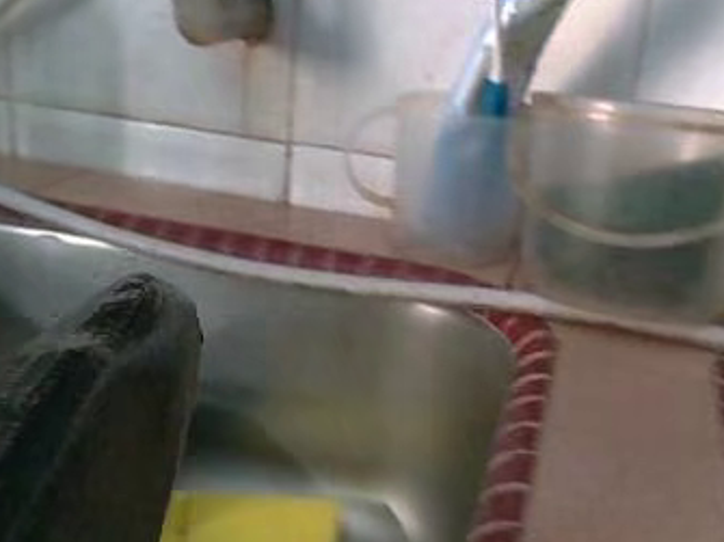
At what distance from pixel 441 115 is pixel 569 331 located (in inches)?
4.87

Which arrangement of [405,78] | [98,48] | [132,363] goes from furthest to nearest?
[98,48], [405,78], [132,363]

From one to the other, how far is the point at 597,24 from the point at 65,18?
1.046ft

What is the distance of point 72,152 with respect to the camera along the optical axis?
1.867 feet

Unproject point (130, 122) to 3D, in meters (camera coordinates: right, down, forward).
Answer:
(-0.144, -0.094, 0.551)

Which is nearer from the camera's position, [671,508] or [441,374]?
[671,508]

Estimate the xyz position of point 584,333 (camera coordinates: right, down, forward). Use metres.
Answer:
(0.101, 0.028, 0.389)

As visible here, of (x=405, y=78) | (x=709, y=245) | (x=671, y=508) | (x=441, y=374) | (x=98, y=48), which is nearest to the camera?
(x=671, y=508)

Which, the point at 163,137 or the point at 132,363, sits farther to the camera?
the point at 163,137

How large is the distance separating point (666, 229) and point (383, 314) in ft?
0.475

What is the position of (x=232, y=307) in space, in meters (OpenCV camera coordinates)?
(-0.068, 0.019, 0.463)

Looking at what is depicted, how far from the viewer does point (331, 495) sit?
1.573 feet

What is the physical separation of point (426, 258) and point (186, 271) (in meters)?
0.127

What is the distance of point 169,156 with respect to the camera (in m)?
0.550

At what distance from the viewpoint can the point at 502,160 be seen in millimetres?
432

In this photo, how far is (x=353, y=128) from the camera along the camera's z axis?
0.512 m

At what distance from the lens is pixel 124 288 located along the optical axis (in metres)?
0.094

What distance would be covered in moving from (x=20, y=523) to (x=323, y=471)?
0.432 meters

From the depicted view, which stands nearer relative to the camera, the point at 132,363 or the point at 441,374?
the point at 132,363

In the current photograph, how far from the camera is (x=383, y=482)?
47.0cm

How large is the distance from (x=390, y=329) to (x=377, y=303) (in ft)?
0.048

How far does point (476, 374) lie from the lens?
0.405 m

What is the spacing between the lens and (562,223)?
14.70 inches
